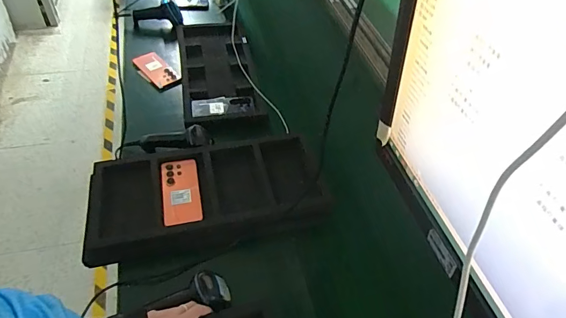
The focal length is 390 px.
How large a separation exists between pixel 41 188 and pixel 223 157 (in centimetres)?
121.0

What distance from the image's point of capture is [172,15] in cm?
132.6

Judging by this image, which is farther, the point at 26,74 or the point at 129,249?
the point at 26,74

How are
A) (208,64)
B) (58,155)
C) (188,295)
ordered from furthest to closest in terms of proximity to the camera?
(58,155) → (208,64) → (188,295)

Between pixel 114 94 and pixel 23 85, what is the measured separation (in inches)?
18.51

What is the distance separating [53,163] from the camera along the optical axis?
1.784 meters

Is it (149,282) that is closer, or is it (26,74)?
(149,282)

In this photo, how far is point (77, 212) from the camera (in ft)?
5.343

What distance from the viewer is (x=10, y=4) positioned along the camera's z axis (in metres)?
2.330

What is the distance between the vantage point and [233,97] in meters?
1.085

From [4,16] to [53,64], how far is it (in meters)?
0.413

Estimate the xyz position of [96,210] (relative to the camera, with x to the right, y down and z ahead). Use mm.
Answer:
(-375, 105, 788)

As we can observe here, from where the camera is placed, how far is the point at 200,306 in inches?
25.73

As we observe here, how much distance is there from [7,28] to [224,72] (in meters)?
1.914

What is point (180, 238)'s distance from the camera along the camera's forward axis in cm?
76.3

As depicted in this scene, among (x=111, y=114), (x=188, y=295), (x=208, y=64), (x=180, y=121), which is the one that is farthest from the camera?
(x=111, y=114)

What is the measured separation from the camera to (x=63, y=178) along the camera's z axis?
1738 mm

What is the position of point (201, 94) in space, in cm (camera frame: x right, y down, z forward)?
(-22.8, -17.9, 108.7)

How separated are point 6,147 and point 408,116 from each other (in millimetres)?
2014

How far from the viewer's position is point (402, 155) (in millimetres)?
381

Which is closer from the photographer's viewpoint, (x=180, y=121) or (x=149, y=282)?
(x=149, y=282)

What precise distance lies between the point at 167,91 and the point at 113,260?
0.540m

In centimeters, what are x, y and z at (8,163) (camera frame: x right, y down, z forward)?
(-122.8, 2.0, 175.1)
